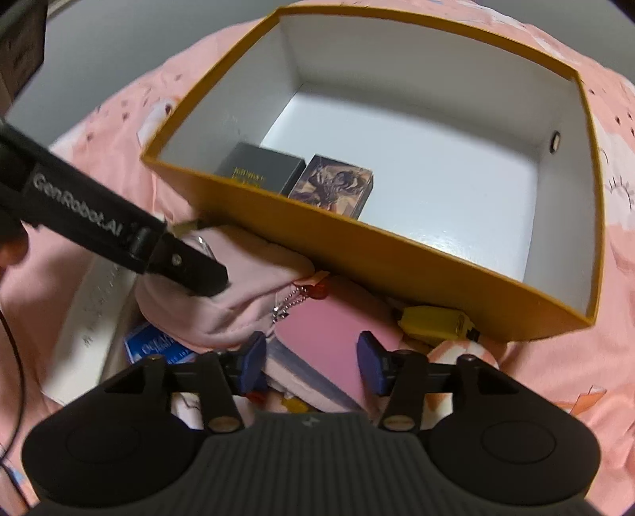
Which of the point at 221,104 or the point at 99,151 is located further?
the point at 99,151

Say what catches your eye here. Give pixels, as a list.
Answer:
- pink book (330, 337)

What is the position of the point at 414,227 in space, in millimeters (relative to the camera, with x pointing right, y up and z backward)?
(73, 28, -202)

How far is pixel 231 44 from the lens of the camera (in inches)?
13.74

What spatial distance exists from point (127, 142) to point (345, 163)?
0.246 meters

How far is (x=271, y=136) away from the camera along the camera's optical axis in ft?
0.855

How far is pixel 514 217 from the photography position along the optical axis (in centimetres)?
19.0

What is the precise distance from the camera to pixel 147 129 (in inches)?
11.32

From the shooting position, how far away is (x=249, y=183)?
0.212 metres

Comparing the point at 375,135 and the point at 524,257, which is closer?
the point at 524,257

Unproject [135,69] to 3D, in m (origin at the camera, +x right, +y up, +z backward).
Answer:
(-0.697, 0.776, -0.818)

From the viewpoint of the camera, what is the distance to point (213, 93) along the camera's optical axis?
0.194 m

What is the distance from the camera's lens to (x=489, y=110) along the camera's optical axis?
0.643 ft

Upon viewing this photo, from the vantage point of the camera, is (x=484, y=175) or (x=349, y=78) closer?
(x=484, y=175)

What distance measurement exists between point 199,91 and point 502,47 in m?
0.228

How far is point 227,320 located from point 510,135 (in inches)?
10.86

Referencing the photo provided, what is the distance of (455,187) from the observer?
0.207 m

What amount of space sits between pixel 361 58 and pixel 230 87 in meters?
0.115
